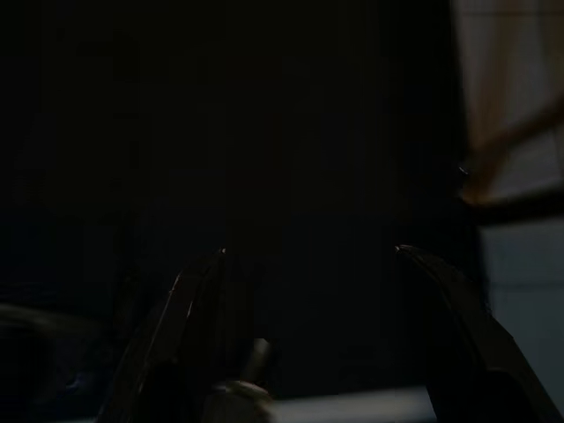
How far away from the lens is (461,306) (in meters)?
0.077

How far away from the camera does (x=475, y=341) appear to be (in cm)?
6.9

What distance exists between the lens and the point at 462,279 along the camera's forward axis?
0.288 feet

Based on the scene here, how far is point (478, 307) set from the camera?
7.9 centimetres

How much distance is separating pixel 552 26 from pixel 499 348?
1.051 m

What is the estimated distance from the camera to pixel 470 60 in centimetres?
77.3

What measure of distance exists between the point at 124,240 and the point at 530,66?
93.3cm

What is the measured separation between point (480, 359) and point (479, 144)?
2.494 ft

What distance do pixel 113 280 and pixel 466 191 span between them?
0.654 m

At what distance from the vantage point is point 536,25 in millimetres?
814

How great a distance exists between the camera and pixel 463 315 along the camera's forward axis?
75 mm

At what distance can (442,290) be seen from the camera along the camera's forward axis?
0.082 metres

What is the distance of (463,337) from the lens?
7.1 centimetres

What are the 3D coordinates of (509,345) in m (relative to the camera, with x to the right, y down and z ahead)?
(0.047, 0.028, 0.071)

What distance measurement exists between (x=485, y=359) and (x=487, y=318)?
0.53 inches

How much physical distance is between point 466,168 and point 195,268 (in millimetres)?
725

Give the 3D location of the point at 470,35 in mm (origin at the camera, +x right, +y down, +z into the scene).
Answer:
(428, -387, 788)

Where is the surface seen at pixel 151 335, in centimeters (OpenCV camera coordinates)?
(-2.9, 2.9, 7.8)
